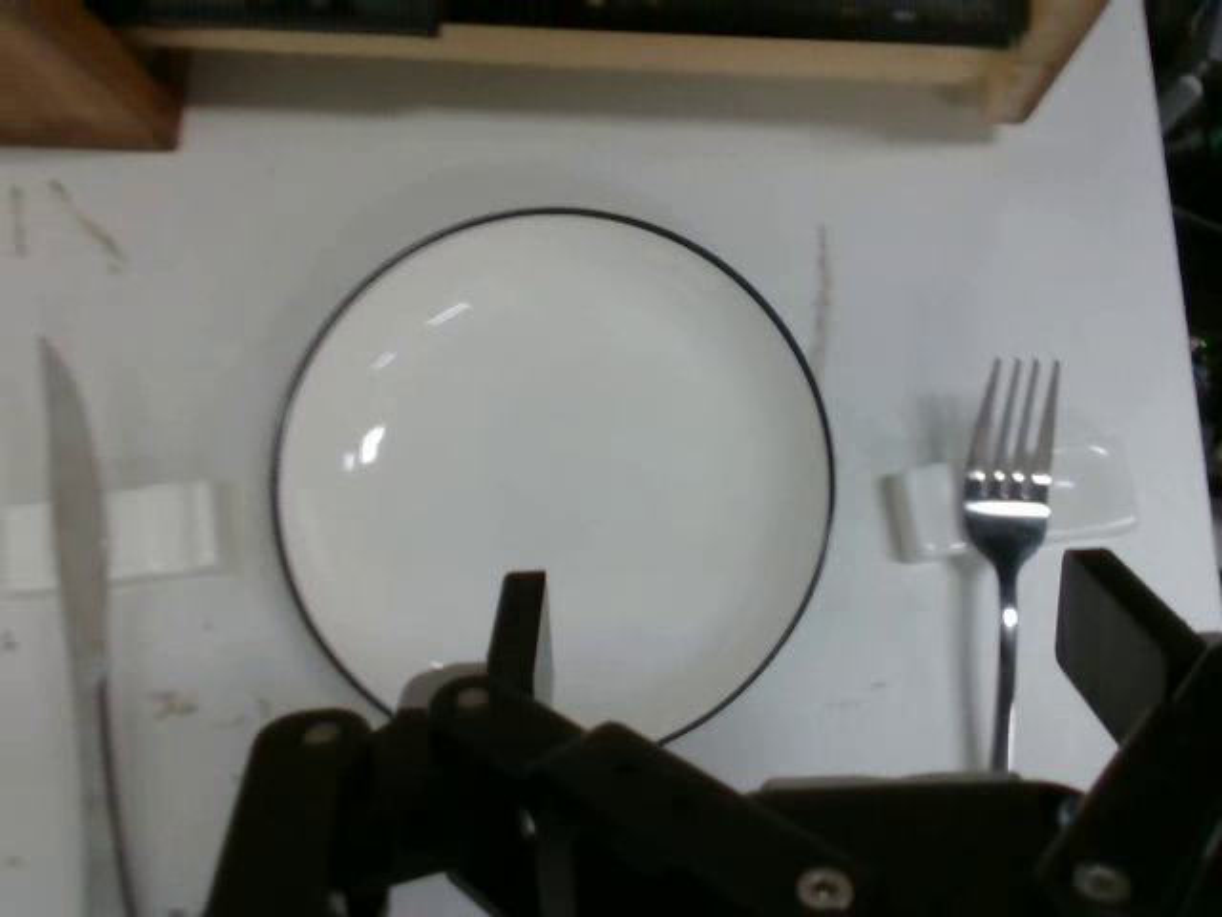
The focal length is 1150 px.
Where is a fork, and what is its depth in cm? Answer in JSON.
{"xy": [1009, 518], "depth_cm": 38.8}
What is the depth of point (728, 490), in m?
0.398
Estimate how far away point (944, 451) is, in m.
0.406
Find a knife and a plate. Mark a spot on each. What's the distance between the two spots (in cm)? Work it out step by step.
Knife: at (77, 574), depth ≈ 39.4 cm
Plate: at (552, 470), depth ≈ 40.3 cm
Difference in the image plane ≈ 16.4 cm
Depth difference = 40.3 - 39.4 = 0.9 cm
Distance = sqrt(difference in the image plane^2 + depth difference^2) = sqrt(16.4^2 + 0.9^2) = 16.4 cm
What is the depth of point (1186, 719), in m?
0.114
